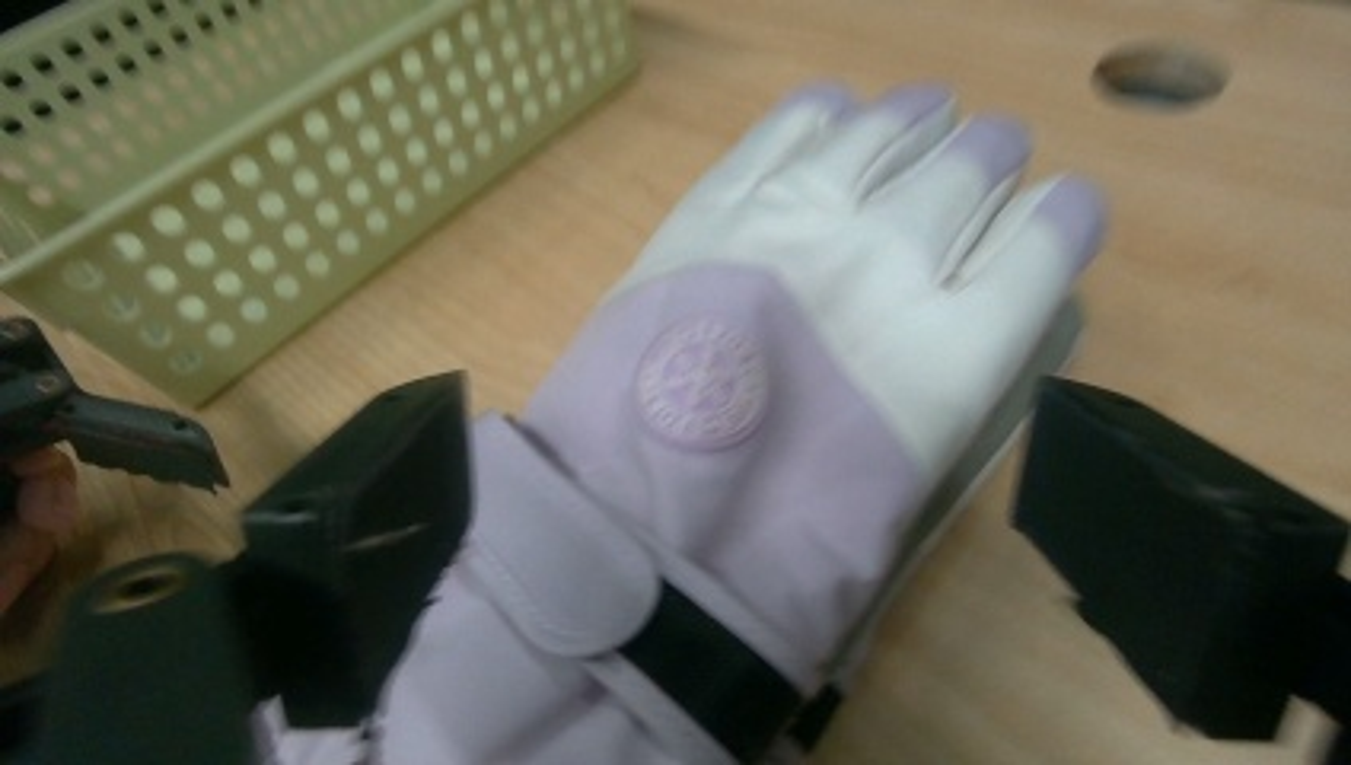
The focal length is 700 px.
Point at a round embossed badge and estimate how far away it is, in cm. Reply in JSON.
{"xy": [702, 368], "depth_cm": 14.7}
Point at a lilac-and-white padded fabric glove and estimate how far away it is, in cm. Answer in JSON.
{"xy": [712, 473], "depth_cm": 14.2}
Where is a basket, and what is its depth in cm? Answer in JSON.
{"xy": [246, 138], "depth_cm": 23.5}
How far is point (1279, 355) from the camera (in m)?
0.209
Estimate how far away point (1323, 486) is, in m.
0.184
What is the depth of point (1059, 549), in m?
0.083
